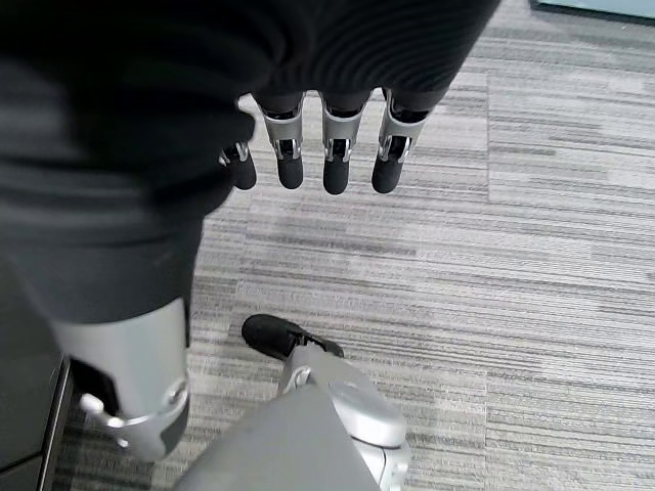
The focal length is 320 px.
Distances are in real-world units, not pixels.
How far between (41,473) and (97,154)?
46.1 cm

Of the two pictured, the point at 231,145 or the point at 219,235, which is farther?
the point at 219,235

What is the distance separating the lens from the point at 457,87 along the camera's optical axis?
671 millimetres

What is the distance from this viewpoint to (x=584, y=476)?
0.514 meters

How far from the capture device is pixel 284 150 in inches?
6.65

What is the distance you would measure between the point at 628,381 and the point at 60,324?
78.3 centimetres

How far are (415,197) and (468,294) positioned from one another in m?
0.205

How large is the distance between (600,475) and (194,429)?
2.187 feet

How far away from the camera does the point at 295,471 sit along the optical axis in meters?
0.150

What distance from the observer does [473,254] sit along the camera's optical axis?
60.1cm

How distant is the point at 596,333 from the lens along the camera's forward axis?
56.3 cm

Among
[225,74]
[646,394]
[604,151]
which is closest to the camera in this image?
[225,74]

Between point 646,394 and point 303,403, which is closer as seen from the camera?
point 303,403

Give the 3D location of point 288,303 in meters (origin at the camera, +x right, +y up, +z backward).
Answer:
(-0.044, -0.076, -0.587)

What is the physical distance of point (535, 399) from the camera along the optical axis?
54.4 cm

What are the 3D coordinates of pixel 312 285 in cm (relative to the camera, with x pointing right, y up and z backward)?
(0.0, -4.5, -59.3)

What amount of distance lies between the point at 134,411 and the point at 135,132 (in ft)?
0.246

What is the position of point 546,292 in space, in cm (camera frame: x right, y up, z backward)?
(42.1, -5.5, -58.3)

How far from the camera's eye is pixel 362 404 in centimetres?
27.4

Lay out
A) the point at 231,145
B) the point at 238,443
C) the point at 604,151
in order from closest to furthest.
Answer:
the point at 231,145 < the point at 238,443 < the point at 604,151

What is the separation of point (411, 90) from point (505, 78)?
78.2 cm

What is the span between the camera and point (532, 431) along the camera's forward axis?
1.750ft

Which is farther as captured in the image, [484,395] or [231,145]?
[484,395]
